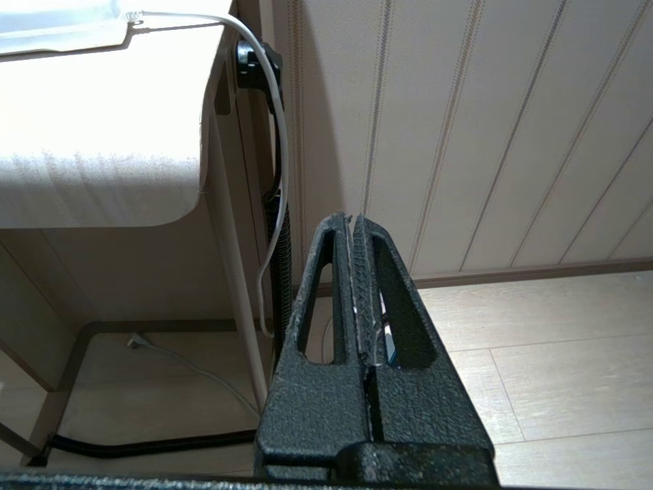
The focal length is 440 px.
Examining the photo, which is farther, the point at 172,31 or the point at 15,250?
the point at 15,250

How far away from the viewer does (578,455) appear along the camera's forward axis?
81.0 cm

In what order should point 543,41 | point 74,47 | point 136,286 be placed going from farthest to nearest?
point 136,286 > point 543,41 > point 74,47

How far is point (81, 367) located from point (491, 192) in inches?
35.22

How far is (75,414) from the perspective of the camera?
83.5 cm

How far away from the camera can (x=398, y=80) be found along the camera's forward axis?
2.039ft

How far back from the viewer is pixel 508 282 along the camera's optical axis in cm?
106.5

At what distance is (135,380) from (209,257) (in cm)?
32.5

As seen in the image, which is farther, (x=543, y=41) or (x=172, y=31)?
(x=543, y=41)

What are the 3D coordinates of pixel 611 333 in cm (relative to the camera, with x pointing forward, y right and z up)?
(97.1, 62.7, -19.5)

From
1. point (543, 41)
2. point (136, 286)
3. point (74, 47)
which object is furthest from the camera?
point (136, 286)

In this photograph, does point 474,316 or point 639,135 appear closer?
point 639,135

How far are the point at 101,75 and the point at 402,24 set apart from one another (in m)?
0.441

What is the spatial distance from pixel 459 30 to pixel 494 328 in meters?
0.654

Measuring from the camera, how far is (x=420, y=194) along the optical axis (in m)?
0.791

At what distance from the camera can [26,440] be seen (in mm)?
741

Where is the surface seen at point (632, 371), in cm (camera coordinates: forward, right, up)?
(91.4, 63.4, -26.1)

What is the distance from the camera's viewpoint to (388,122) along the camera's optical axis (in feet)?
2.198

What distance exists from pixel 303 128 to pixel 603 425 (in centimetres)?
79.1

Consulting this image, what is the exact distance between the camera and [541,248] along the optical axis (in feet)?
3.032

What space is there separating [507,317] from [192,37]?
941mm

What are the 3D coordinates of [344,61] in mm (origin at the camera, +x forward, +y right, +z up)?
(592, 24, 249)

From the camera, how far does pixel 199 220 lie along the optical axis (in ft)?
2.412
